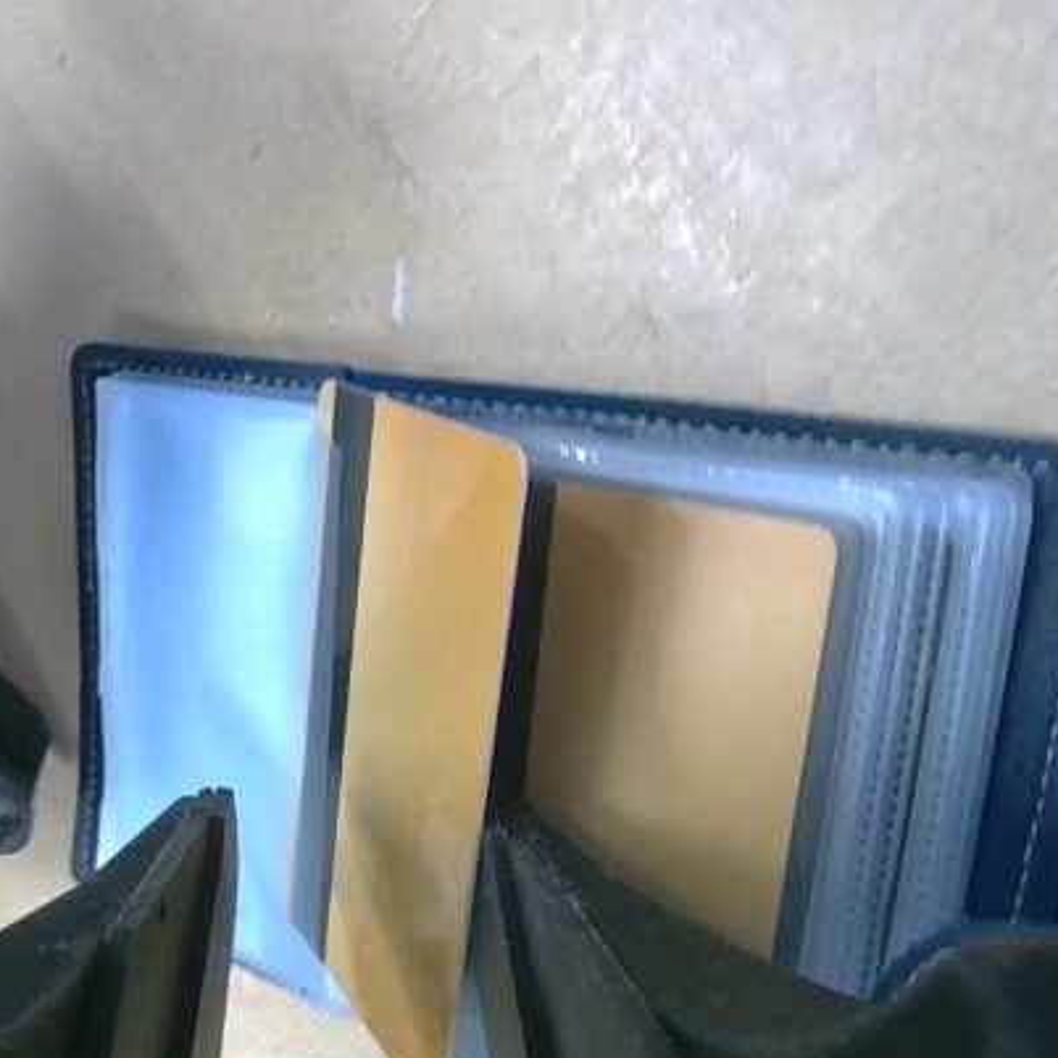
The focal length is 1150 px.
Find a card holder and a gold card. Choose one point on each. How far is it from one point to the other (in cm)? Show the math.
Card holder: pixel (975, 525), depth ≈ 12.2 cm
Gold card: pixel (688, 585), depth ≈ 13.4 cm
Offset across the image ≈ 2.9 cm
Depth offset = 13.4 - 12.2 = 1.2 cm
Total distance = sqrt(offset across the image^2 + depth offset^2) = sqrt(2.9^2 + 1.2^2) = 3.1 cm
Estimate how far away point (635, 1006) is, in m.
0.071
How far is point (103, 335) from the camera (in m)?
0.206
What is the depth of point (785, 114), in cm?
14.0
